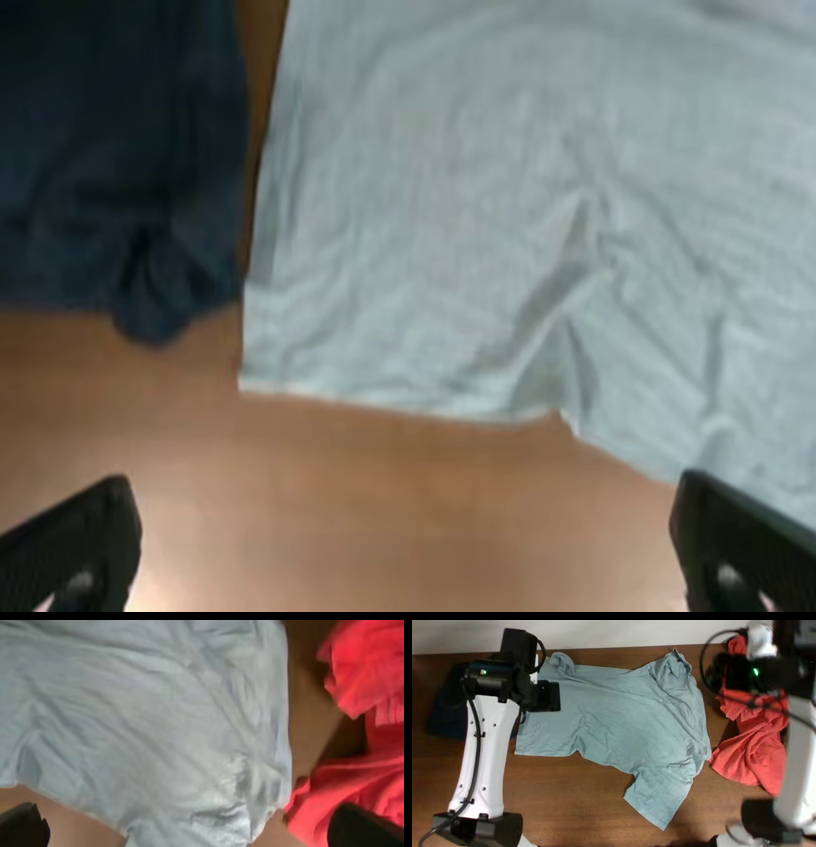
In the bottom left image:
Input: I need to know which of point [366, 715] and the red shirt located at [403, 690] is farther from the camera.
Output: point [366, 715]
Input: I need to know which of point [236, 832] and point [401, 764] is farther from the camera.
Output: point [236, 832]
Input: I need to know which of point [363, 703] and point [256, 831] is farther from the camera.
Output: point [256, 831]
